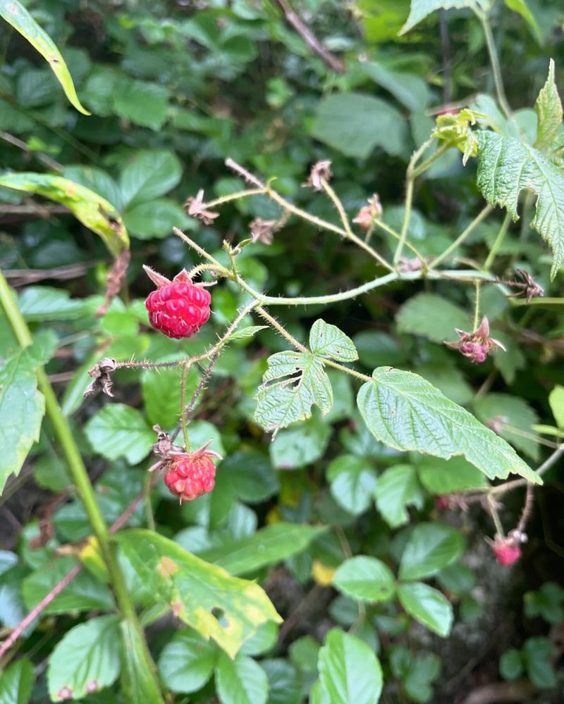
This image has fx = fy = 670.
Q: How far is the ripe red raspberry at [177, 305] from where the picture was taken?
A: 5.8 in
Q: Estimate depth: the dried flower head at [476, 343].
A: 6.8 in
Q: How far into the scene is point [102, 440], counting from the camera?
A: 8.7 in
Q: Measure how far the ripe red raspberry at [177, 305] and the dried flower head at [476, 343] are from each other.
A: 3.1 in
